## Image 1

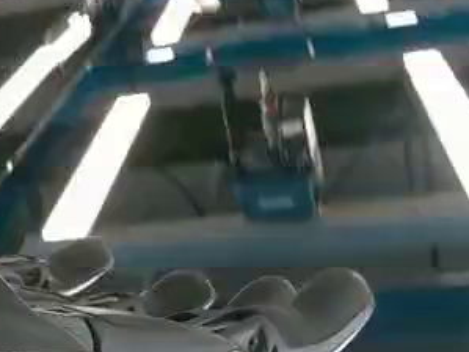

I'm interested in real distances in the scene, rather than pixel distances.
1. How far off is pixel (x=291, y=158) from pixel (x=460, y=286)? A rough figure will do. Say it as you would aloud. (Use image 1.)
sixty-six centimetres
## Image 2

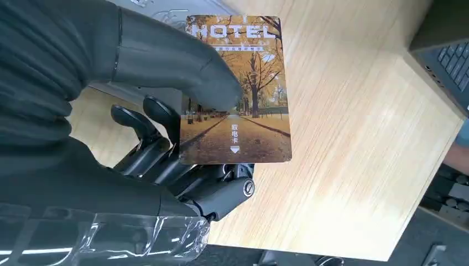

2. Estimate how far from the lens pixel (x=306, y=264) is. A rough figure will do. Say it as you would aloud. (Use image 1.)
two hundred forty-five centimetres
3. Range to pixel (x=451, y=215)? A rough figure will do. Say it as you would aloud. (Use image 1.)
two hundred thirty-six centimetres
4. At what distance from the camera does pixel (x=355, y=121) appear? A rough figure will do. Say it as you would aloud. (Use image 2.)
twenty-seven centimetres
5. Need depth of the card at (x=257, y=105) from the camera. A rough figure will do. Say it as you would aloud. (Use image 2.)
twelve centimetres
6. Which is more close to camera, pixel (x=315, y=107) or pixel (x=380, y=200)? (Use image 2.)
pixel (x=315, y=107)
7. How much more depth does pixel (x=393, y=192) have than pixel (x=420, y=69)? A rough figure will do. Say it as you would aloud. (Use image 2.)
seven centimetres
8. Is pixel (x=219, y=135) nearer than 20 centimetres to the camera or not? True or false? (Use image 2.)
true
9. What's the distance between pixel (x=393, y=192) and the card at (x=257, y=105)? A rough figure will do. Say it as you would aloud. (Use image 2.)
thirty-six centimetres
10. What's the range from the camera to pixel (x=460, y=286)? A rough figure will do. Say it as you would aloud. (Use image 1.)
two hundred twenty centimetres
